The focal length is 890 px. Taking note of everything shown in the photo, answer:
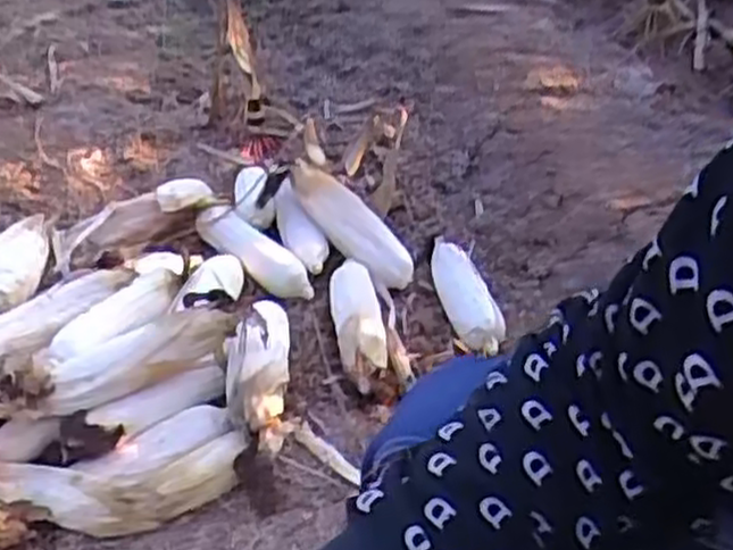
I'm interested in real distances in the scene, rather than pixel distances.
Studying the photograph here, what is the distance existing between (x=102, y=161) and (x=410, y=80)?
592 mm

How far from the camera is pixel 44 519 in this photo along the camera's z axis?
3.155 ft

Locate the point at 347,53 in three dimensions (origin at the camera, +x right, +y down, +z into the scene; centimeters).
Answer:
(-4.0, -45.6, 183.0)

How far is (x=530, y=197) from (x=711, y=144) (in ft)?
0.987

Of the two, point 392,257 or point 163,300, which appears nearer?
point 163,300

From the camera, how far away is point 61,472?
979 millimetres

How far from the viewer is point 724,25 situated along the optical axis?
5.495 ft

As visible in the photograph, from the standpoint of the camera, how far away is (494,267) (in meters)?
1.305

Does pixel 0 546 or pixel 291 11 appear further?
pixel 291 11

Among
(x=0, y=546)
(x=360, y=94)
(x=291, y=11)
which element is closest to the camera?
(x=0, y=546)

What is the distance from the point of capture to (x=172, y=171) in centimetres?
155.7

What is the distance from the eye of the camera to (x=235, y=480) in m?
0.998

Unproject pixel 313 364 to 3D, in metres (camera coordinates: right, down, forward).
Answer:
(-0.068, 0.114, 1.138)

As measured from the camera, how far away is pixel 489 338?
3.691ft

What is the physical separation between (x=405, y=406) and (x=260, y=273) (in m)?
0.735

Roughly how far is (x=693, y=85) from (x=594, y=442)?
133.7cm

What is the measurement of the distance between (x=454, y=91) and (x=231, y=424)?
2.667 ft

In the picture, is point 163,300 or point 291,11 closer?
point 163,300

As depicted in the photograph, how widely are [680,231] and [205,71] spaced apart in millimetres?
1705

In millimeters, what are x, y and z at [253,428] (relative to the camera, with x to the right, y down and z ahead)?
(-126, 173, 1000)

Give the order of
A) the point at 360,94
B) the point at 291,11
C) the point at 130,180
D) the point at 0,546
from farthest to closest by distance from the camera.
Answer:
the point at 291,11 → the point at 360,94 → the point at 130,180 → the point at 0,546

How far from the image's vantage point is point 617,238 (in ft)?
4.000

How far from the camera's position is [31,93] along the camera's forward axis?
5.821ft
